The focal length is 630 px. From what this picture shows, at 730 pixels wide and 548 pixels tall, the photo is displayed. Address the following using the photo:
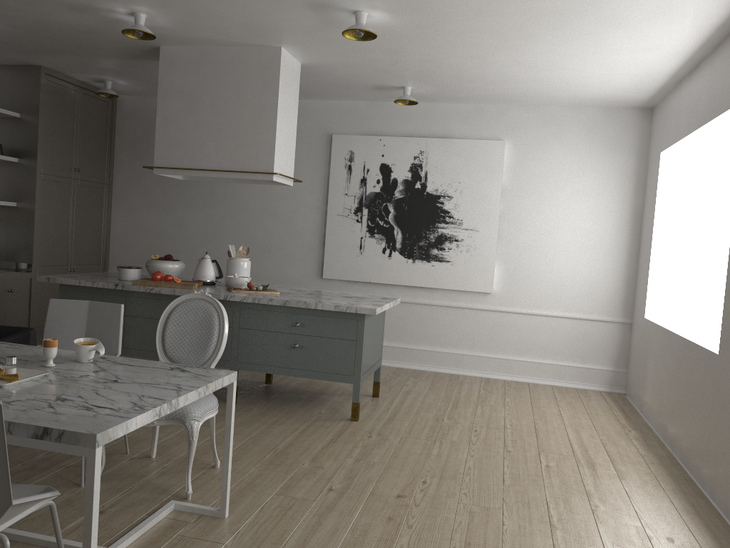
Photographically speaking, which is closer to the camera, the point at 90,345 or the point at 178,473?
the point at 90,345

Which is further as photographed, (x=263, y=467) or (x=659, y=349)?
(x=659, y=349)

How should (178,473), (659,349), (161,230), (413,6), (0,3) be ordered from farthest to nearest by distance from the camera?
1. (161,230)
2. (659,349)
3. (0,3)
4. (413,6)
5. (178,473)

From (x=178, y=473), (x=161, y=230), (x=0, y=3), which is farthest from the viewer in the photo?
(x=161, y=230)

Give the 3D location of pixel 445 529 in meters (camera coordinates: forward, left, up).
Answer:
(2.53, -0.32, -1.02)

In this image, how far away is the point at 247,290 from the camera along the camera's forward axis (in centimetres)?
420

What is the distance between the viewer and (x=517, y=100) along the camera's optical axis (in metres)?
5.29

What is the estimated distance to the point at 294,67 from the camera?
4.50 m

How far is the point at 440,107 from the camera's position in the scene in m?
5.58

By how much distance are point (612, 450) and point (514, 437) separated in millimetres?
566

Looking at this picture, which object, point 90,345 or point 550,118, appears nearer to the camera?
point 90,345

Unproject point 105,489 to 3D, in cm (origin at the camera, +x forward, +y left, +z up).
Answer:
(267, 110, -91)

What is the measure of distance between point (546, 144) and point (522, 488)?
329 cm

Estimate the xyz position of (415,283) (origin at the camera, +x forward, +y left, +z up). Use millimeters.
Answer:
(5650, -449, -86)

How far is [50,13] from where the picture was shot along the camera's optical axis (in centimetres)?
388

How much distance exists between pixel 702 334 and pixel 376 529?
2.66 metres

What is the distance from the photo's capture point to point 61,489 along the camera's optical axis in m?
2.64

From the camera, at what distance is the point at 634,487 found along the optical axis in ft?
10.3

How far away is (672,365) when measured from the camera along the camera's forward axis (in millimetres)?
3967

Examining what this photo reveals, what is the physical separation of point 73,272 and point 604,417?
187 inches

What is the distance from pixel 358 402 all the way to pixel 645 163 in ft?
10.5

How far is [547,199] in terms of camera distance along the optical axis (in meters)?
5.42

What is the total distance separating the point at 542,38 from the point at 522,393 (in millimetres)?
2688
